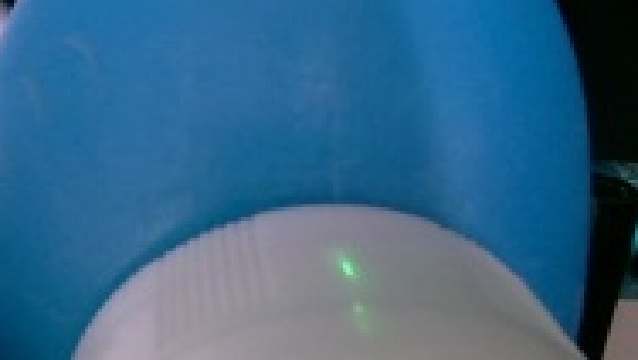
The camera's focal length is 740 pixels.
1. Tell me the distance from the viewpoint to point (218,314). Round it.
I'd estimate 0.06 metres.
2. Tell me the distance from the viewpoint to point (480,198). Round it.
I'd estimate 0.08 metres.
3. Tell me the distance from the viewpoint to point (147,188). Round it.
I'd estimate 0.08 metres.
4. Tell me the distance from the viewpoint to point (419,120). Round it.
I'd estimate 0.08 metres.
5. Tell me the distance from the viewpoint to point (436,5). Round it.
I'd estimate 0.08 metres.
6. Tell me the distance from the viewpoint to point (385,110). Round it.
I'd estimate 0.08 metres.
